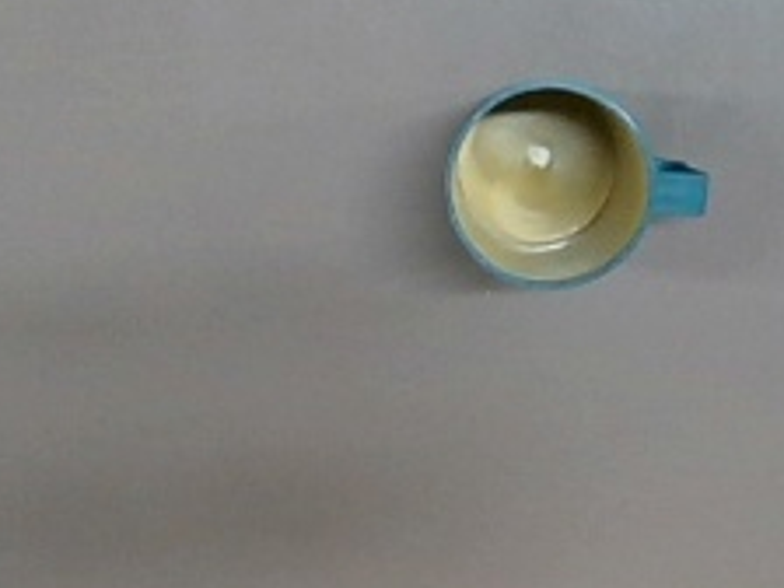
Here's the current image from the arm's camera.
In reality, the cup is 9.1 centimeters wide.
Along the camera's viewing axis, the cup is 61.5 centimeters out.
